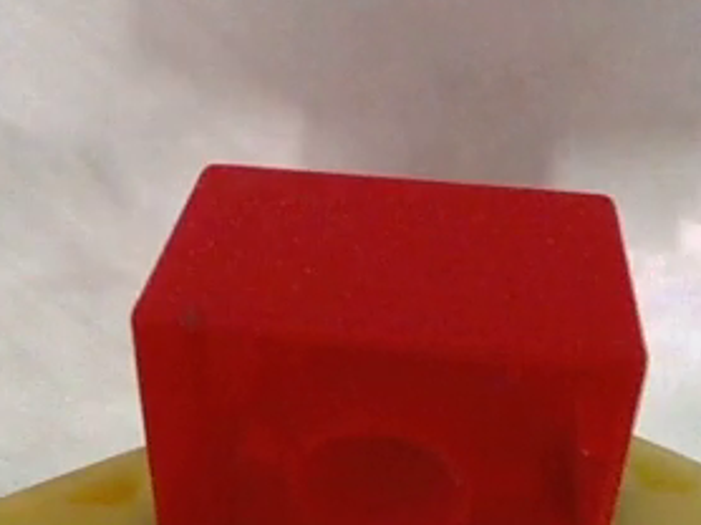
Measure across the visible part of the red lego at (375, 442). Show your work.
Physical size ≈ 3.1 cm
Edges: (147, 442), (626, 442)
Size in pixels = 626 − 147 = 479 px
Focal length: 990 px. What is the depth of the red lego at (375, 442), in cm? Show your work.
Distance from the camera = focal length × physical size ÷ size in pixels = 990 × 3.1 ÷ 479 = 6.4 cm
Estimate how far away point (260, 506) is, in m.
0.069
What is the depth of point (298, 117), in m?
0.129
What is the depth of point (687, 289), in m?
0.128
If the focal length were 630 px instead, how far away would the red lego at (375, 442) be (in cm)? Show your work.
Distance from the camera = focal length × physical size ÷ size in pixels = 630 × 3.1 ÷ 479 = 4.1 cm
